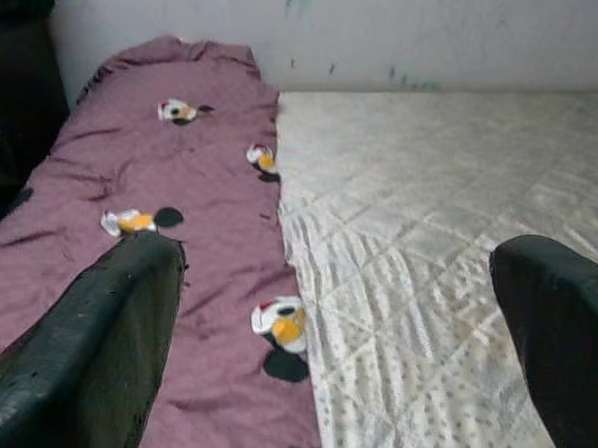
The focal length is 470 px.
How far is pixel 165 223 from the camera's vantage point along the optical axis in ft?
2.629

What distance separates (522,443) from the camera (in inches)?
19.90

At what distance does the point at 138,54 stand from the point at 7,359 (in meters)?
1.388

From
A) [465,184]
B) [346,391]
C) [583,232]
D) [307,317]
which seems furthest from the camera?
[465,184]

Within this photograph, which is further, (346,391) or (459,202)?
(459,202)

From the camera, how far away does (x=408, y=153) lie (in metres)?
1.094

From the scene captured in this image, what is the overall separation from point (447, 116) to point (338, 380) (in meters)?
0.949

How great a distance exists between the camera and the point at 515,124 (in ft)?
4.149

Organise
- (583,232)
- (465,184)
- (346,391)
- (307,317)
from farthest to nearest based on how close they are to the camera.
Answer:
(465,184) > (583,232) > (307,317) > (346,391)

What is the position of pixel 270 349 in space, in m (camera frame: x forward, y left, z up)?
(0.575, 0.034, -0.151)

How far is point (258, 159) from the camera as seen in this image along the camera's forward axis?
38.07 inches

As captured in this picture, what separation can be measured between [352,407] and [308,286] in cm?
20.9

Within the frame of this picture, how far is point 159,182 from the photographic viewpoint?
2.959ft

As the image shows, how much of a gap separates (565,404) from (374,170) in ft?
3.141

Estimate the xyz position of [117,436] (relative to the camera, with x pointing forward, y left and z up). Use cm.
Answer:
(7.1, 2.7, -3.2)

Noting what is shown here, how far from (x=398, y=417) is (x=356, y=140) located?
742mm

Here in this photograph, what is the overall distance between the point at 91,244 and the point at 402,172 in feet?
2.040

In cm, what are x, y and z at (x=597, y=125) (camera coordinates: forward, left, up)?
(126.9, -80.0, 26.4)

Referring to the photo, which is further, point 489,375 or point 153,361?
point 489,375

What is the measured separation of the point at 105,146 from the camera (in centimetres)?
101.9

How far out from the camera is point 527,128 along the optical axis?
4.051ft

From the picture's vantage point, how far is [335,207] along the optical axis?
35.15 inches

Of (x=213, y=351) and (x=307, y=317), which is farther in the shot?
(x=307, y=317)
